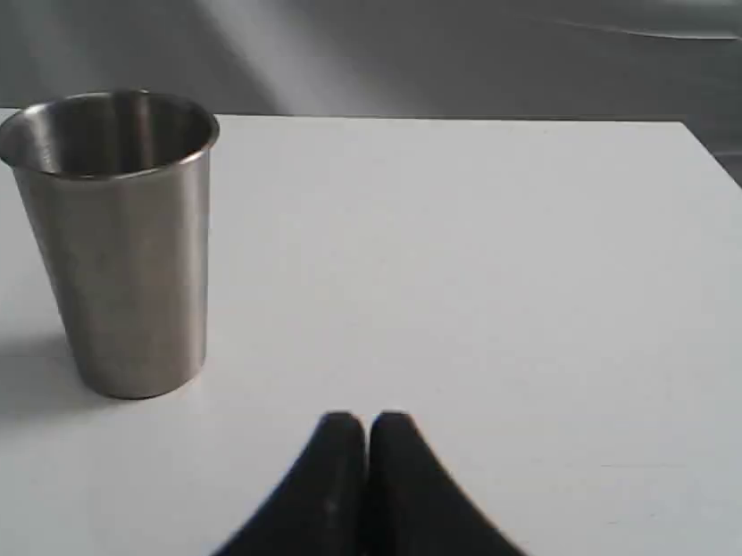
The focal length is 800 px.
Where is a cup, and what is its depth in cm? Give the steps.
Pixel: (105, 153)
Endpoints: (90, 94), (196, 373)
Apparent size = sqrt((196 - 90)^2 + (373 - 94)^2) = 298 px
True size: about 13.8 cm
Depth = focal length * true size / apparent size = 800 * 13.8 / 298 = 37.0 cm
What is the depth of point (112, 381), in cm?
37.0
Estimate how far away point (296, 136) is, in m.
0.649
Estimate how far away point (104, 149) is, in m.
0.369
